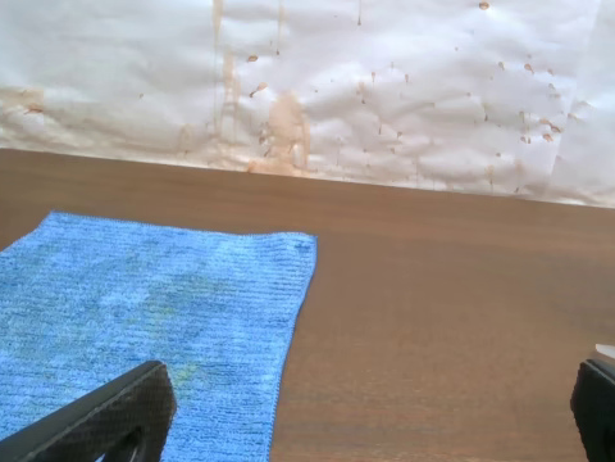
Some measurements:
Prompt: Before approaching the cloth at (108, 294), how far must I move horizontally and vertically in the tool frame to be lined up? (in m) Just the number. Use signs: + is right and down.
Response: -0.233, 0.132

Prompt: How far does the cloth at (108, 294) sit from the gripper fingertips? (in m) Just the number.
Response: 0.339

